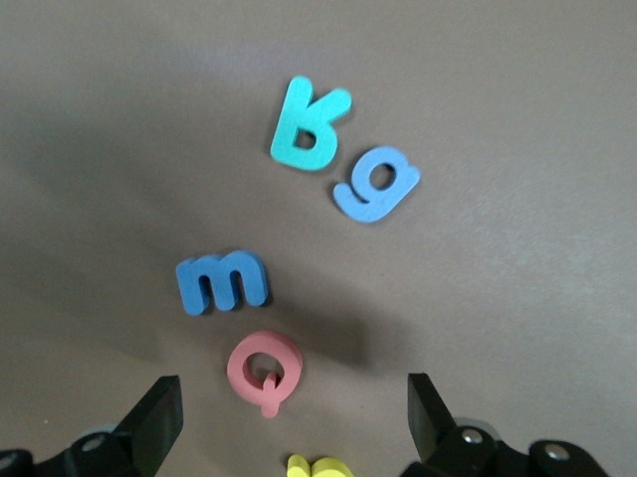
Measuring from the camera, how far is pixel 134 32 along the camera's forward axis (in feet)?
0.522

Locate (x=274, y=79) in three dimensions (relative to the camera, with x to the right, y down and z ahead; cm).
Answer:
(-1.9, -6.7, 15.9)

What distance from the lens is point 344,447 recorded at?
182 millimetres

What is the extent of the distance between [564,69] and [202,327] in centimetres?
18.9

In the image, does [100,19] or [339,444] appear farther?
[339,444]

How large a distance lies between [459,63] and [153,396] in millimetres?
171

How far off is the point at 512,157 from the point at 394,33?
0.231 feet

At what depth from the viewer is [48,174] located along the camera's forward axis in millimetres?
169

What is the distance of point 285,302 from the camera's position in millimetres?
173

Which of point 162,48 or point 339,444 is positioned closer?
point 162,48

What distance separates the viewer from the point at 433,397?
0.128m

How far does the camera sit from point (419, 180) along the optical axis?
16.3cm

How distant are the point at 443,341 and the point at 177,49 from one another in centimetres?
17.0

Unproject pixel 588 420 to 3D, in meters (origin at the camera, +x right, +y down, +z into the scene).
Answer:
(0.123, 0.083, 0.175)

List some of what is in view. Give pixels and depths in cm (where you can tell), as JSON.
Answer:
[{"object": "blue lowercase letter", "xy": [376, 184], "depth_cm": 16.3}, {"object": "yellow letter", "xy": [320, 468]}]

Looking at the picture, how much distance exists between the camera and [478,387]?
0.175 m

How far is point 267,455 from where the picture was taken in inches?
7.26
